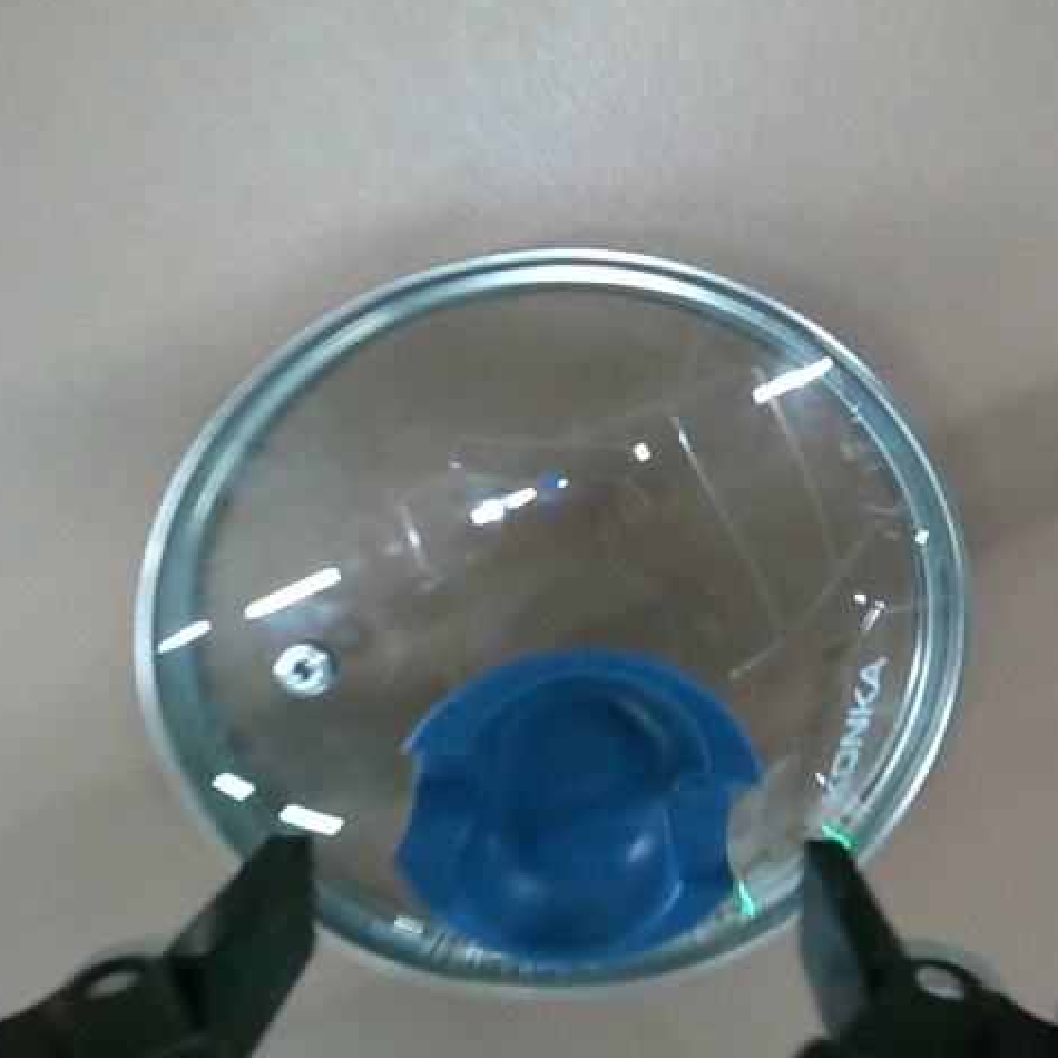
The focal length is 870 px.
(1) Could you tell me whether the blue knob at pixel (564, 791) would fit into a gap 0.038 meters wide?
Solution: No
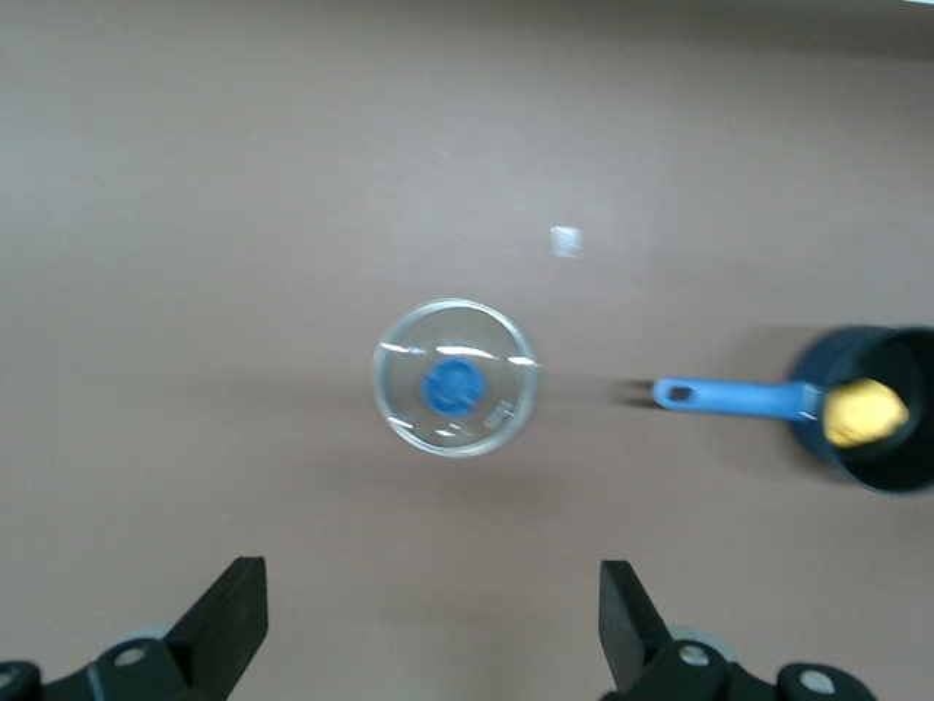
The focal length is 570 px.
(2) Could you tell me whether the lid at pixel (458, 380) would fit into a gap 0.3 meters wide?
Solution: Yes
